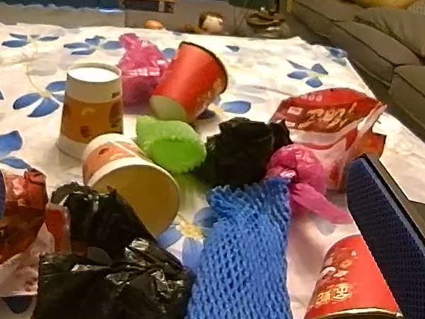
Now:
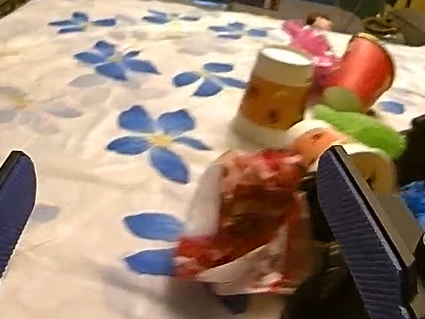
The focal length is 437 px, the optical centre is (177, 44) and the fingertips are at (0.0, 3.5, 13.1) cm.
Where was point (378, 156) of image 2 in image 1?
[148, 168]
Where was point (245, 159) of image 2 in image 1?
[9, 178]
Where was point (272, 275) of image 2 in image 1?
[37, 280]
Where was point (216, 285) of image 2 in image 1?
out of view
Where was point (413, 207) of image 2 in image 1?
[212, 211]
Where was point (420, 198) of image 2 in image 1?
[224, 203]
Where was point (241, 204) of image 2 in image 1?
[5, 218]
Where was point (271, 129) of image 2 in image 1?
[84, 144]
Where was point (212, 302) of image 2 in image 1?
out of view
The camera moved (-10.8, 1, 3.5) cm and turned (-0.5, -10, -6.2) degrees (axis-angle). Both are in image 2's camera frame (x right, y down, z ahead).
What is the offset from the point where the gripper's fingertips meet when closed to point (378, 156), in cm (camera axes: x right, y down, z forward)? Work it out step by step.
In image 1: (148, 168)
Lens distortion: too large to triangulate
Estimated depth ≈ 25.8 cm
Right of the camera ≈ 13.2 cm
Down from the camera ≈ 7.4 cm
From the fingertips = (right, down, depth) − fingertips = (13.2, 7.4, 25.8) − (0.0, 3.5, 13.1) = (13.2, 3.9, 12.7) cm
Is that point where the fingertips would close? no
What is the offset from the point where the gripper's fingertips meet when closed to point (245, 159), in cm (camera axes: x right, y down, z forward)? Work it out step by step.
In image 1: (9, 178)
Lens distortion: too large to triangulate
Estimated depth ≈ 24.2 cm
Right of the camera ≈ 3.9 cm
Down from the camera ≈ 6.6 cm
From the fingertips = (right, down, depth) − fingertips = (3.9, 6.6, 24.2) − (0.0, 3.5, 13.1) = (3.9, 3.1, 11.1) cm
Is that point where the fingertips would close? no
